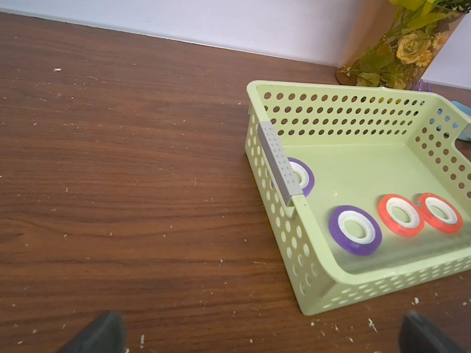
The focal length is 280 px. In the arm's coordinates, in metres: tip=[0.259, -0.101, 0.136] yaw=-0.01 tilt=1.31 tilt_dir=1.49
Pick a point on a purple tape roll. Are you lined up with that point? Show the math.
Purple tape roll: at (362, 246)
Spot straight below the gripper: below the image
Offset right in the image ≈ 0.130 m
Offset up in the image ≈ 0.113 m
Image right, in the arm's axes = (cos(yaw), sin(yaw)) = (cos(-0.01), sin(-0.01)) = (1.000, -0.010)
Image up, in the arm's axes = (-sin(yaw), cos(yaw)) = (0.010, 1.000)
Move = offset right * image right + offset up * image up = 0.130 * (1.000, -0.010) + 0.113 * (0.010, 1.000) = (0.131, 0.112) m
Goal = tip + move = (0.259, -0.101) + (0.131, 0.112) = (0.390, 0.011) m
Length of the move = sqrt(0.131^2 + 0.112^2) = 0.172 m
Lined up (within 0.02 m)? 0.172 >= 0.02, so no
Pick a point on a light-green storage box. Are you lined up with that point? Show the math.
Light-green storage box: at (373, 139)
Spot straight below the gripper: below the image
Offset right in the image ≈ 0.199 m
Offset up in the image ≈ 0.291 m
Image right, in the arm's axes = (cos(yaw), sin(yaw)) = (cos(-0.01), sin(-0.01)) = (1.000, -0.010)
Image up, in the arm's axes = (-sin(yaw), cos(yaw)) = (0.010, 1.000)
Move = offset right * image right + offset up * image up = 0.199 * (1.000, -0.010) + 0.291 * (0.010, 1.000) = (0.202, 0.289) m
Goal = tip + move = (0.259, -0.101) + (0.202, 0.289) = (0.461, 0.188) m
Length of the move = sqrt(0.202^2 + 0.289^2) = 0.353 m
Lined up (within 0.02 m)? 0.353 >= 0.02, so no
